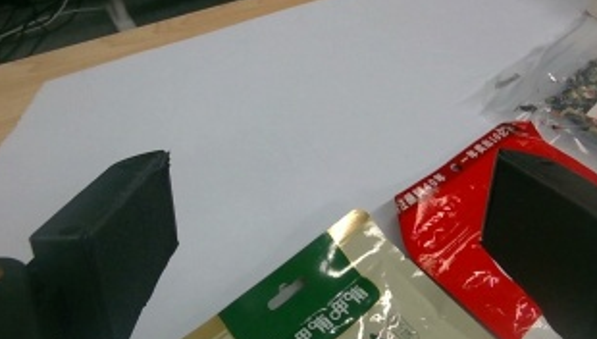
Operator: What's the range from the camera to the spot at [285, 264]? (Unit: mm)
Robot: About 226 millimeters.
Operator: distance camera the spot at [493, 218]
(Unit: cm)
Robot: Roughly 9.8 centimeters.
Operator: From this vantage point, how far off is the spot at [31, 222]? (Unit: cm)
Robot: Roughly 24.8 centimeters.
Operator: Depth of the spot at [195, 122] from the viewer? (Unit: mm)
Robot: About 313 millimeters.
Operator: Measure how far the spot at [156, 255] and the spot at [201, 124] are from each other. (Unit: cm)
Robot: Roughly 23.3 centimeters in a straight line.
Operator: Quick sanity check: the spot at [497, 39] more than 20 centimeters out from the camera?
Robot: yes
